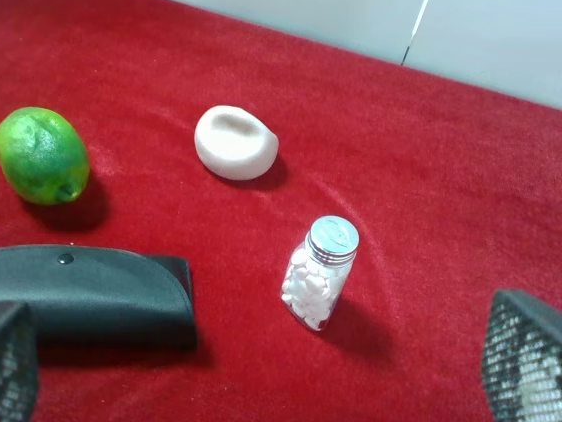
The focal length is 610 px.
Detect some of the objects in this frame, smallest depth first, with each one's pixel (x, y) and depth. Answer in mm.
- small glass jar: [317, 272]; 387 mm
- white stone: [316, 284]; 394 mm
- white stone: [299, 258]; 398 mm
- white stone: [298, 288]; 412 mm
- white stone: [319, 312]; 412 mm
- white stone: [231, 142]; 502 mm

